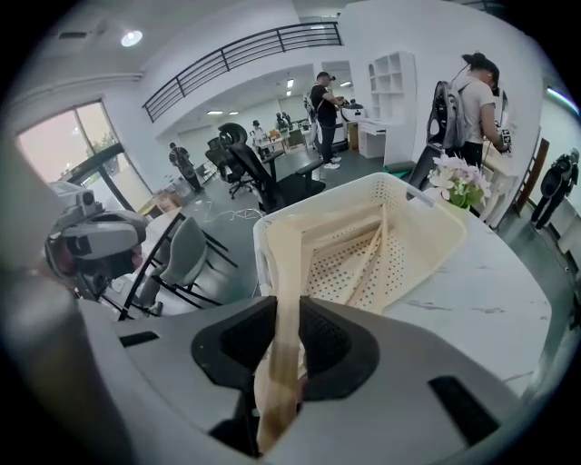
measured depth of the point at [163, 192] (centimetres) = 312.8
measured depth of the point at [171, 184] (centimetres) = 334.9
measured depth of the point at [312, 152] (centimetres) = 343.7
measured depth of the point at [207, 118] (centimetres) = 355.8
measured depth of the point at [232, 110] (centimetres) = 347.9
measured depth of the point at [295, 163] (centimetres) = 316.3
